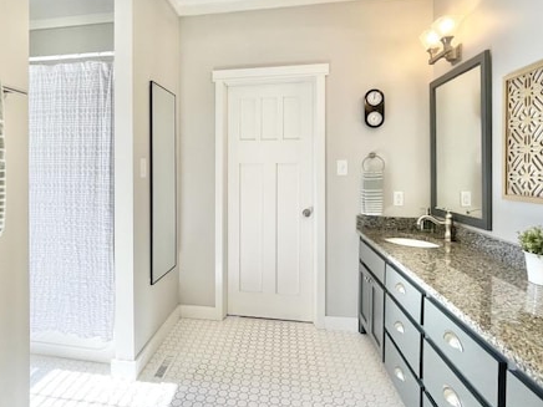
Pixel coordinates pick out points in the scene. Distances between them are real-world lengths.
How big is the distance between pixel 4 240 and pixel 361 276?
2244 millimetres

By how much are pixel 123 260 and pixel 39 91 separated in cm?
119

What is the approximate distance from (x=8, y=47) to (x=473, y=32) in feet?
7.68

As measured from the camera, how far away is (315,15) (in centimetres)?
260

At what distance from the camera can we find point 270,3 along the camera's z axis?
102 inches

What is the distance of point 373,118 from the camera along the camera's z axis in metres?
2.62

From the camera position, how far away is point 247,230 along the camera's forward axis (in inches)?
114

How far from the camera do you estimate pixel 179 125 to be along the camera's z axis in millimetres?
2718

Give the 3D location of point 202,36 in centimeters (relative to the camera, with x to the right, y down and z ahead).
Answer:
(-57, -136, 266)

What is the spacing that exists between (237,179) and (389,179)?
116 cm

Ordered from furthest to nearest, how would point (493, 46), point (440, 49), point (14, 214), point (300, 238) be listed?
1. point (300, 238)
2. point (440, 49)
3. point (493, 46)
4. point (14, 214)

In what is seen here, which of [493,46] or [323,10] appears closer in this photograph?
[493,46]

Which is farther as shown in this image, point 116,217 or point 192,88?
point 192,88

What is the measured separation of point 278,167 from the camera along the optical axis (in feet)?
9.32

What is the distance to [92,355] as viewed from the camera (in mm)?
2208

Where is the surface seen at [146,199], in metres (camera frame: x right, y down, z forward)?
(-0.81, -0.03, 2.14)

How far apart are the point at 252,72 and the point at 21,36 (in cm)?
179

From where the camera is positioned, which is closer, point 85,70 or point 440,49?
point 85,70

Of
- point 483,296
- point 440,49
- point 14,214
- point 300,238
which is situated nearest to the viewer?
point 14,214

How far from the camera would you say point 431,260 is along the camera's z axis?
1848mm

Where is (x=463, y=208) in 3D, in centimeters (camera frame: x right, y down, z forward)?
(112, 1, 225)

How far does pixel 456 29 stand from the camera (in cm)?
226

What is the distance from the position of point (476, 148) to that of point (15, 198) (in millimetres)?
2261
